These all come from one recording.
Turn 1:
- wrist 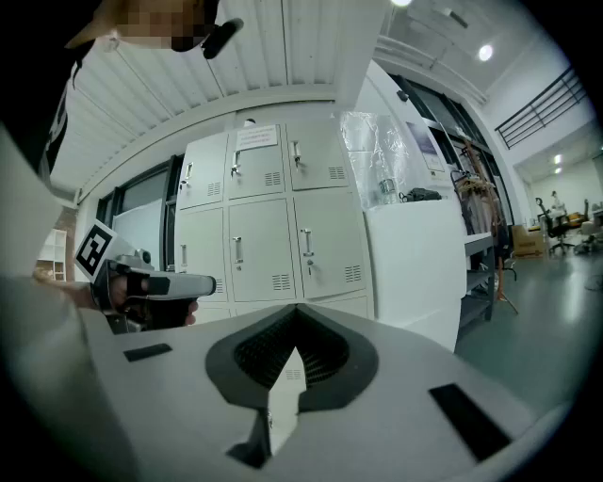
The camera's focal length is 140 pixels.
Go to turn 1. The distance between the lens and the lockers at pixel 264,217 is 0.581 metres.
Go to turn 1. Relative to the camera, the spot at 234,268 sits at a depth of 0.559 metres.
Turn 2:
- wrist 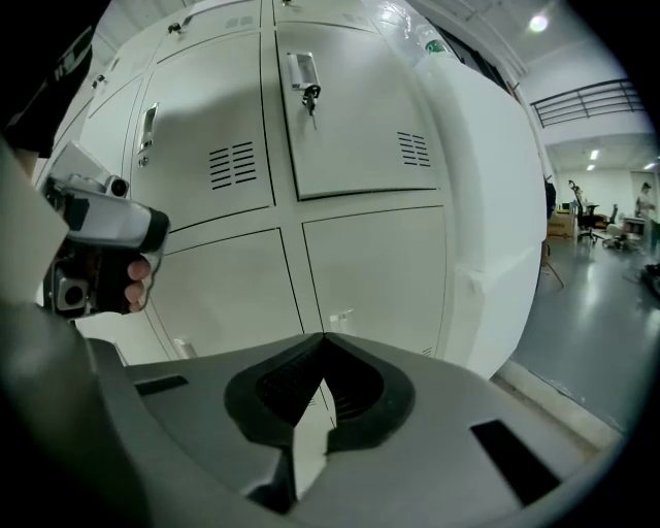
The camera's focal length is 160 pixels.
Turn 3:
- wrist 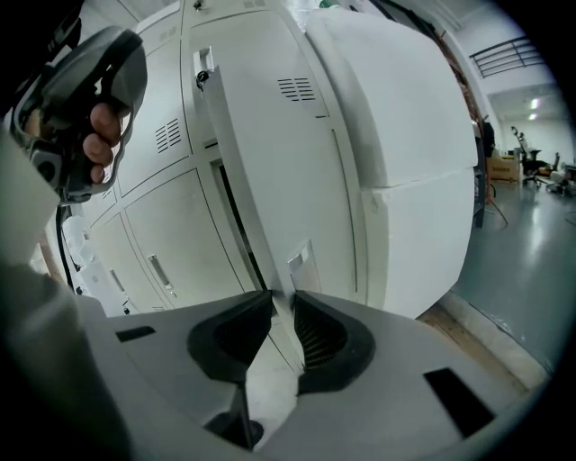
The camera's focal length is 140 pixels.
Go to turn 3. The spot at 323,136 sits 0.238 metres from the camera.
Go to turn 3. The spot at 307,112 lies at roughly 0.221 metres from the camera.
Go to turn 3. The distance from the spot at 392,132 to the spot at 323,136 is 0.139 metres.
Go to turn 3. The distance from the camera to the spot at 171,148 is 0.215 metres.
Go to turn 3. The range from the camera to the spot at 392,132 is 0.191 metres.
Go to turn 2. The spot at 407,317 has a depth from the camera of 0.273 metres.
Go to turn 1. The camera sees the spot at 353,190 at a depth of 0.598 metres.
